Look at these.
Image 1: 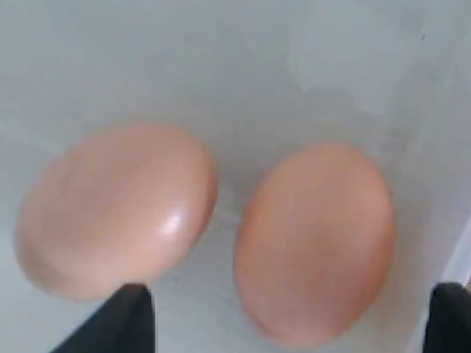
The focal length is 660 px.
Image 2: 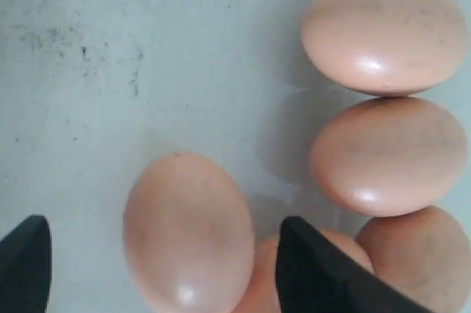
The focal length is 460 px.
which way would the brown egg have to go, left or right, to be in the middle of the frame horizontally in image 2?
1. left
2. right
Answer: 1.
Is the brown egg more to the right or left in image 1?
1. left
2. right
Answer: 2.
